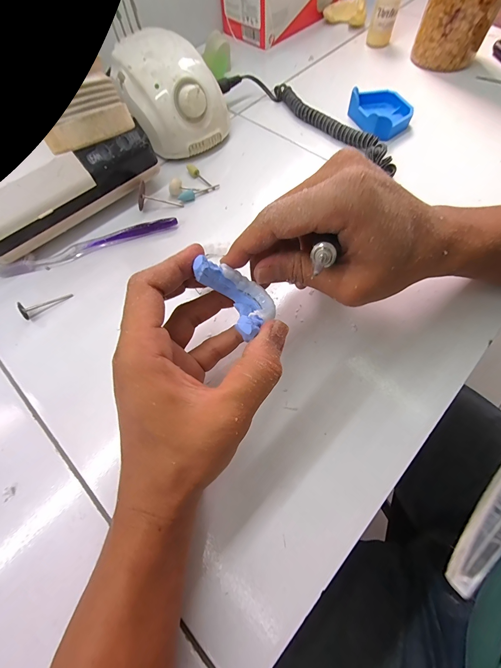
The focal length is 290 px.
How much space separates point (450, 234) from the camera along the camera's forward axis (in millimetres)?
182

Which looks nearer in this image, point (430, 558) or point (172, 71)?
point (172, 71)

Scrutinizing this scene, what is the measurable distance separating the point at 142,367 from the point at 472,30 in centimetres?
57.9

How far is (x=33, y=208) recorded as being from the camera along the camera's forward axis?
26.8cm

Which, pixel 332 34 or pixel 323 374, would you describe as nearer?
pixel 323 374

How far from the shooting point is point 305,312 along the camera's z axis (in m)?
0.261

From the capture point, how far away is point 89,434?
0.763ft

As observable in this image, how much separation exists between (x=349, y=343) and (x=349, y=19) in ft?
1.909

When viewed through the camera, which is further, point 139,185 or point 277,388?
point 139,185

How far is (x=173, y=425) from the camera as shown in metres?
0.150

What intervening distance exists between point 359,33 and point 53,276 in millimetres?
617

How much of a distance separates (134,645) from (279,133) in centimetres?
48.2

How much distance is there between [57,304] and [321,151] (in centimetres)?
35.0

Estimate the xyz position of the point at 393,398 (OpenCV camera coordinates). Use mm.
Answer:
(113, 51, 228)

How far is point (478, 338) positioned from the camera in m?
0.246

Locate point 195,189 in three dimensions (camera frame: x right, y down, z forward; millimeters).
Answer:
(-63, -167, 333)

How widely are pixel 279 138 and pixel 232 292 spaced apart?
281mm

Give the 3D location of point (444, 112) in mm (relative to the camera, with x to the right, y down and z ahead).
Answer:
(267, -305, 396)

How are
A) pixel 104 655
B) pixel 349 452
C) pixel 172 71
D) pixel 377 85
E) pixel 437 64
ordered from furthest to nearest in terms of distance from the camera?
1. pixel 377 85
2. pixel 437 64
3. pixel 172 71
4. pixel 349 452
5. pixel 104 655

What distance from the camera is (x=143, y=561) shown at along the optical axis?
0.480ft

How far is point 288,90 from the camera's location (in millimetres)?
395

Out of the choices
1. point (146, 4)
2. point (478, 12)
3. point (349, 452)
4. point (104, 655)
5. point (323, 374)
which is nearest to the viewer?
point (104, 655)

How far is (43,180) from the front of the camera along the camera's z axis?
0.879 ft
